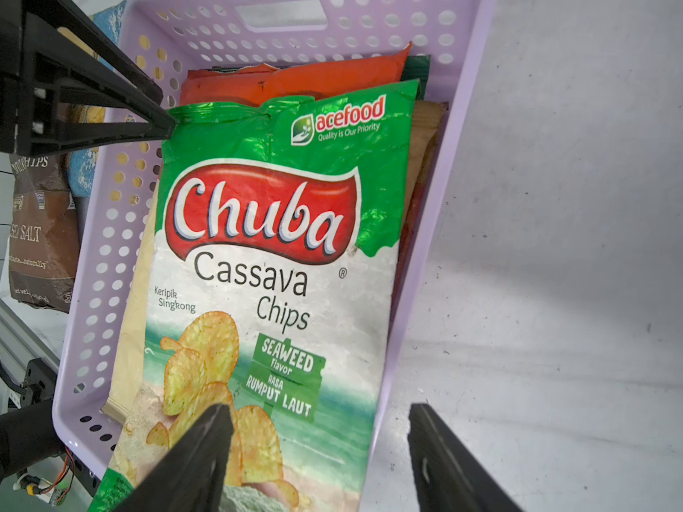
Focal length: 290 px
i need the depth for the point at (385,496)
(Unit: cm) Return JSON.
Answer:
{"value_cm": 21.1}
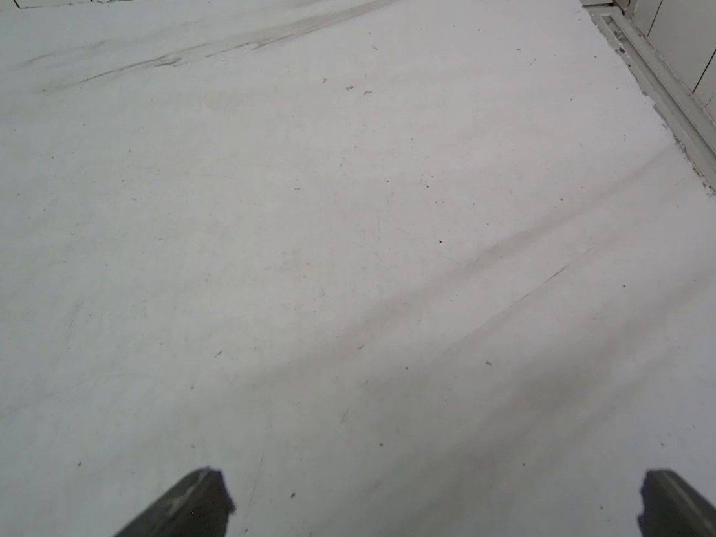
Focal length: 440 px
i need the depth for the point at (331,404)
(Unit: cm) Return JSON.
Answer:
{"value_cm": 17.2}
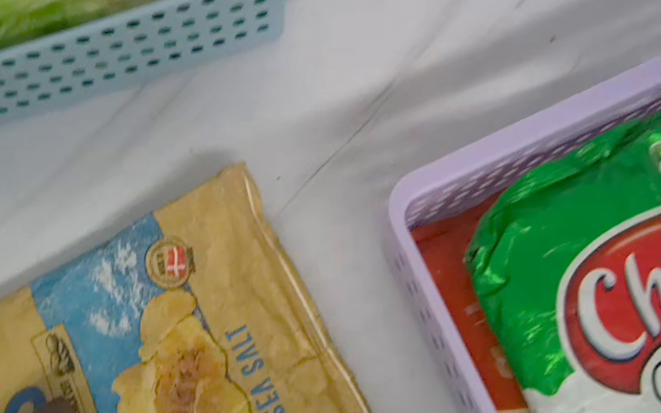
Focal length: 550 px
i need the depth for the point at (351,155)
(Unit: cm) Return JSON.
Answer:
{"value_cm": 36.1}
